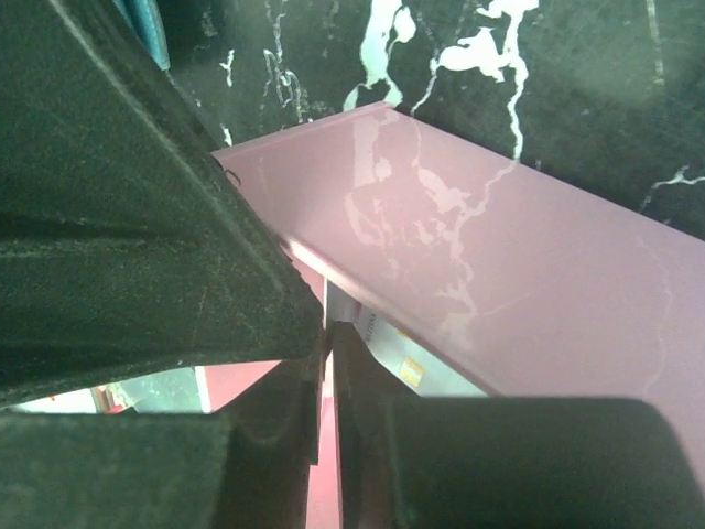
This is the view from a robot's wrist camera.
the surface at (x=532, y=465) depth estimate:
3.1 cm
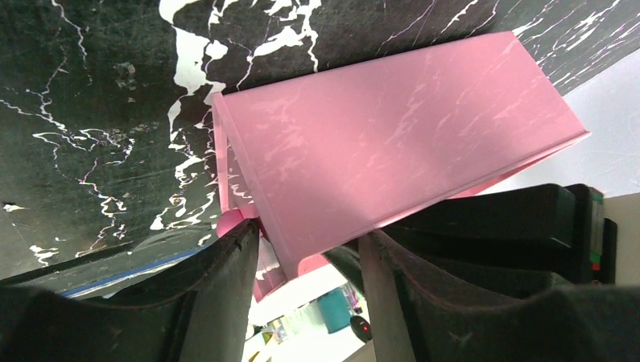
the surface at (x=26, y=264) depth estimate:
20.0 cm
